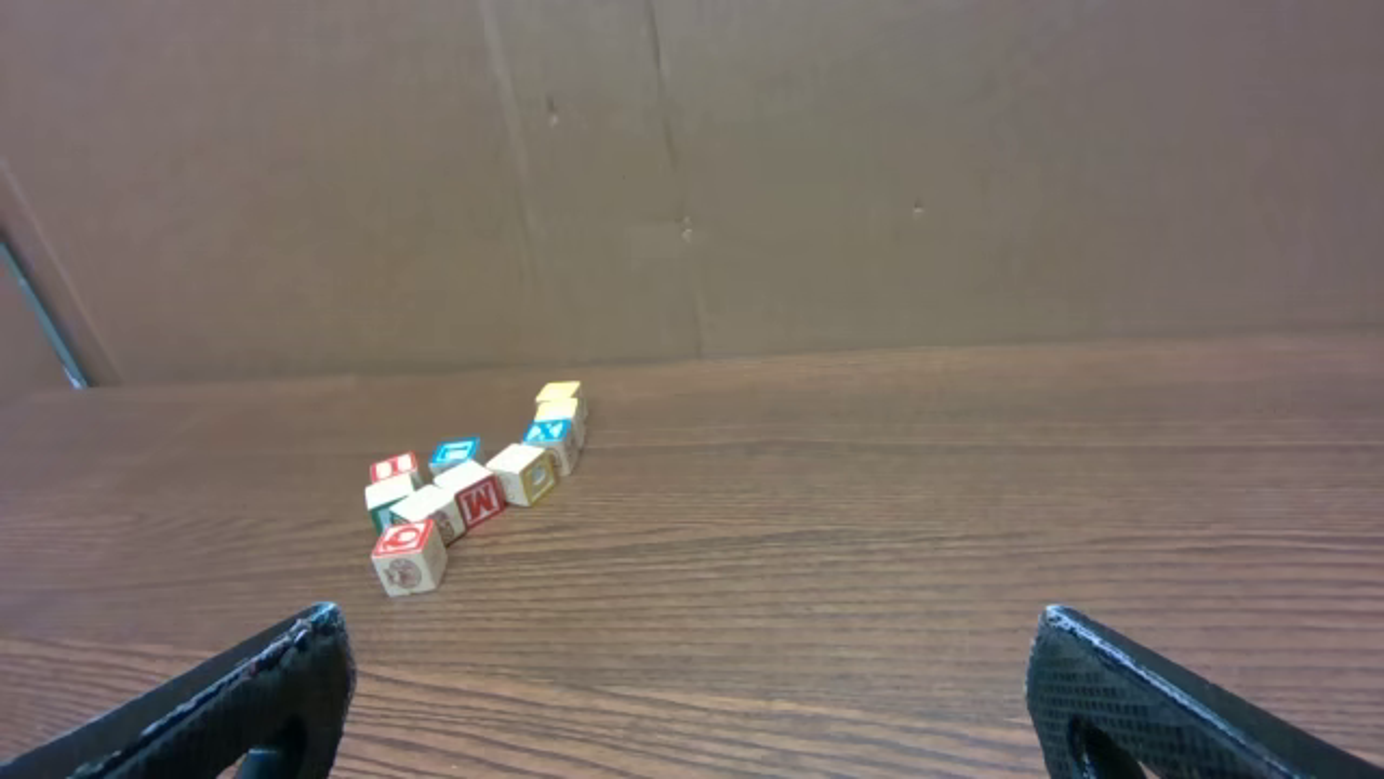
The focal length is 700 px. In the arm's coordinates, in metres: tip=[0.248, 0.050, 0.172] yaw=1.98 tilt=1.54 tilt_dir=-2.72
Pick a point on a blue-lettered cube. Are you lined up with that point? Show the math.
Blue-lettered cube: at (550, 433)
Spot straight below the gripper: below the picture
Error right in the picture ≈ -0.124 m
Error up in the picture ≈ 0.360 m
Picture right, in the arm's axes = (cos(yaw), sin(yaw)) = (cos(1.98), sin(1.98)) = (-0.398, 0.917)
Picture up, in the arm's axes = (-sin(yaw), cos(yaw)) = (-0.917, -0.398)
Move = error right · picture right + error up · picture up = -0.124 · (-0.398, 0.917) + 0.360 · (-0.917, -0.398) = (-0.281, -0.257) m
New position = tip + move = (0.248, 0.050) + (-0.281, -0.257) = (-0.033, -0.207) m
Distance to move = √((-0.281)² + (-0.257)²) = 0.381 m
Lined up (within 0.02 m)? 0.381 ≥ 0.02, so no
